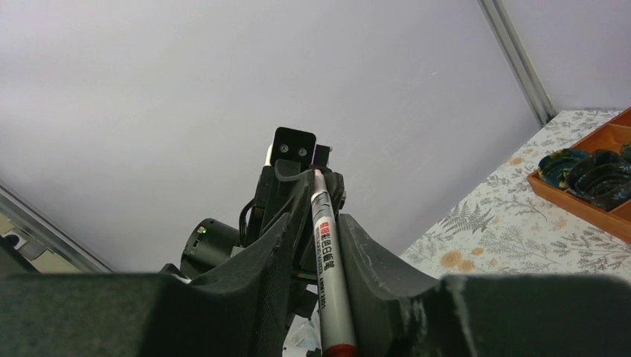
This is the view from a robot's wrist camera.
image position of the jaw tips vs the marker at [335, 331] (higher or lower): Higher.
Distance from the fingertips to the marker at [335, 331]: 6.3 cm.
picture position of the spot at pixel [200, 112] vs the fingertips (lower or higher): Higher.
